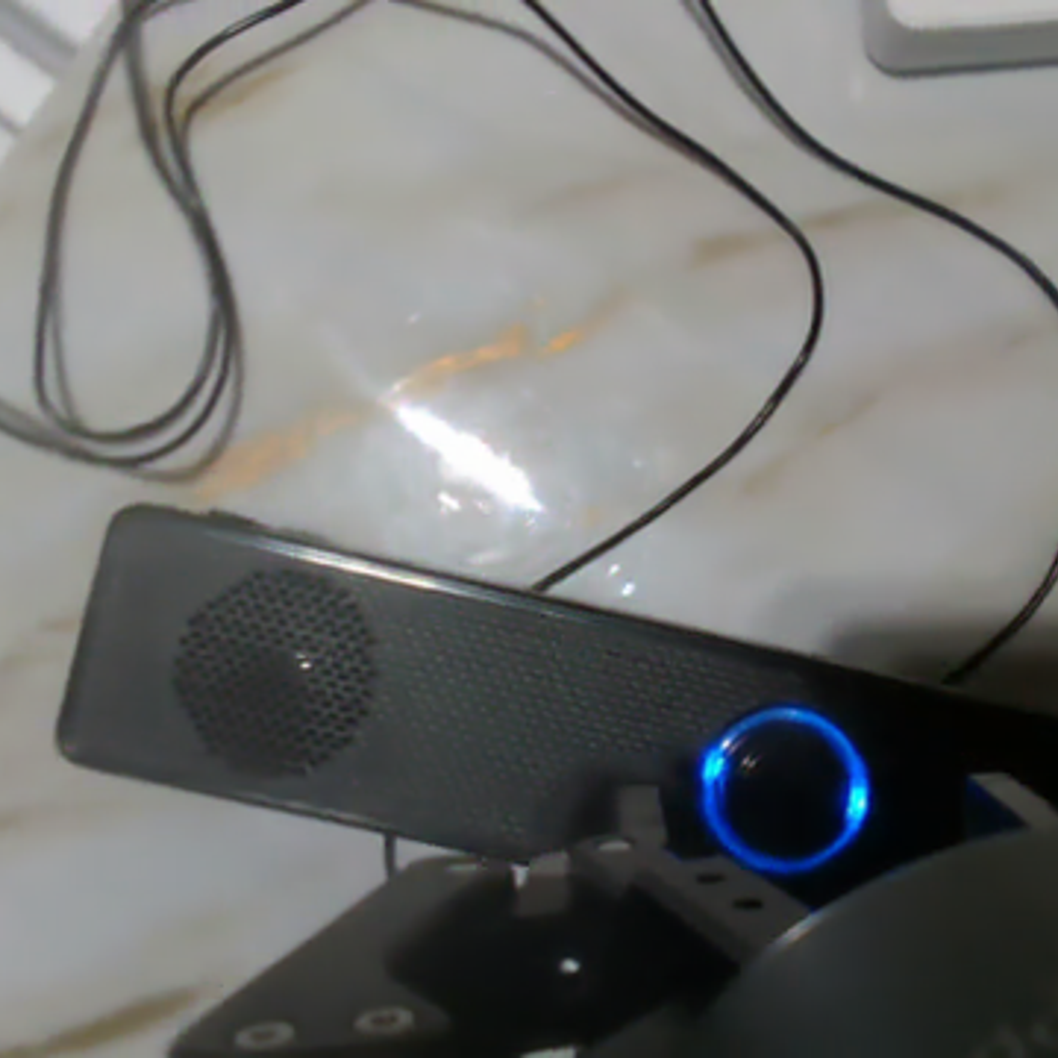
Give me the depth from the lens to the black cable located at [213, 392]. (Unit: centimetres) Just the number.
35.1

